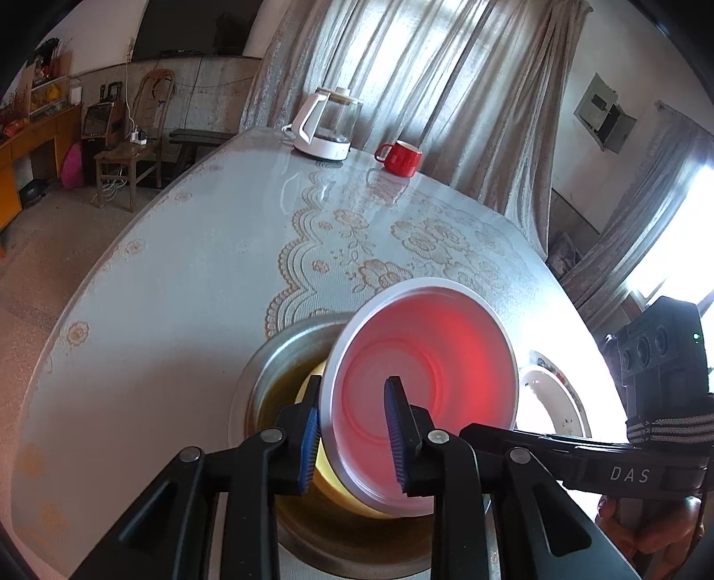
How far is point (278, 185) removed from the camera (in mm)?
406

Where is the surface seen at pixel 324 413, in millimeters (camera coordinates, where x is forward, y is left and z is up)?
(100, 12, -39)

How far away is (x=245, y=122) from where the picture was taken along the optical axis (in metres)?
1.412

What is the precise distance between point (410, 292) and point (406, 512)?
0.105 meters

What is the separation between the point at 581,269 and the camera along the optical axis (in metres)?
1.842

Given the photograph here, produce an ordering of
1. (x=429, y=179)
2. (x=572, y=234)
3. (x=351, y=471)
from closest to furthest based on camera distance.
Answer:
(x=351, y=471) < (x=429, y=179) < (x=572, y=234)

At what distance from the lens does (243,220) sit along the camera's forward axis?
1.024 feet

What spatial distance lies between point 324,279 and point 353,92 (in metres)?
1.678

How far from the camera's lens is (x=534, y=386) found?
26.7 centimetres

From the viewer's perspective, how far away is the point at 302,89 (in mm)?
1317

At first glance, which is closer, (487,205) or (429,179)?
(429,179)

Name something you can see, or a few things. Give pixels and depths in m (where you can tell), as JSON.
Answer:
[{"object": "wooden chair", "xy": [133, 147]}, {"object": "glass kettle", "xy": [325, 130]}, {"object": "dark wall screen", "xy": [192, 26]}, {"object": "red bowl", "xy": [424, 383], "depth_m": 0.170}, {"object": "red mug", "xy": [401, 157], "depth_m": 0.634}, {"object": "round table", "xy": [178, 277], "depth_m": 0.221}]

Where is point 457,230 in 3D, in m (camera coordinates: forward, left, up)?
(0.555, -0.225, 0.178)

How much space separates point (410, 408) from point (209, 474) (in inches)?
2.90

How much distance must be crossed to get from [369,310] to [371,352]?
0.054 meters

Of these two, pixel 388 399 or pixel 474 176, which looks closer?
pixel 388 399

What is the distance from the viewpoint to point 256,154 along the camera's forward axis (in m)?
0.475

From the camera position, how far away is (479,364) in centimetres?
15.5
